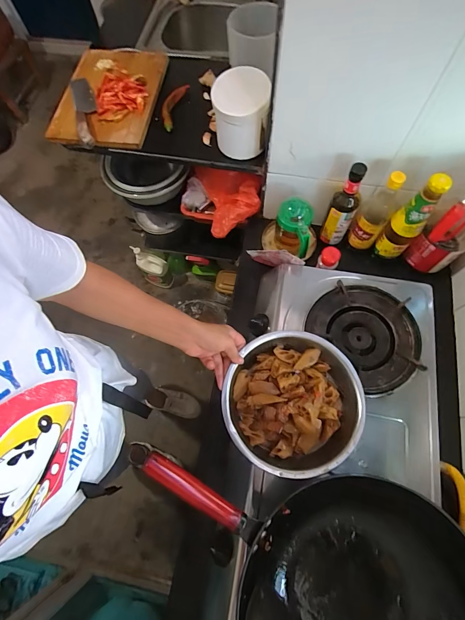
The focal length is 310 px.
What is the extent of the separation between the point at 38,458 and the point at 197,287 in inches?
49.30

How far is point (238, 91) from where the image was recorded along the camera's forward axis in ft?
2.004

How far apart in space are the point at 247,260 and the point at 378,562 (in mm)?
639

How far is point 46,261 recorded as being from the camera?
0.318 m

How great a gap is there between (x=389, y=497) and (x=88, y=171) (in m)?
1.906

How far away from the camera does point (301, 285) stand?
2.525 ft

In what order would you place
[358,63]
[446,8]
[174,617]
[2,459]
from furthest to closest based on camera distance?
[174,617]
[358,63]
[446,8]
[2,459]

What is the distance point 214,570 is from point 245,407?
2.872 ft

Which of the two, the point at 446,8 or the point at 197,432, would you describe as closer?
the point at 446,8

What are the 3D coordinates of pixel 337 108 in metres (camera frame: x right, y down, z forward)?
(0.268, -0.512, 0.794)

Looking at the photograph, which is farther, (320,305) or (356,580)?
(320,305)

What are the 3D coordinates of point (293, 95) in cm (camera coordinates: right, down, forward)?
(16.2, -56.6, 82.6)

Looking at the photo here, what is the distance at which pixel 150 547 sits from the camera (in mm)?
1129

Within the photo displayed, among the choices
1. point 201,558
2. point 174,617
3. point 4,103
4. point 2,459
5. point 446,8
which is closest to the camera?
point 2,459

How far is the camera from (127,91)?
761 mm

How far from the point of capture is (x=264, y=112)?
2.029 feet

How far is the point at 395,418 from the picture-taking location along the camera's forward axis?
581 mm

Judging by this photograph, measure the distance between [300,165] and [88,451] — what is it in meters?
0.687

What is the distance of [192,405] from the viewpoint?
1.257m

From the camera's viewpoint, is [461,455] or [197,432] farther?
[197,432]

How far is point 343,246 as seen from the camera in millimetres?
848

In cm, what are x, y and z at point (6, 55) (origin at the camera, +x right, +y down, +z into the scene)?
(-109.1, -122.6, 150.2)

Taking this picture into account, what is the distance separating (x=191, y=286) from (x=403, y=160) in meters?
1.049
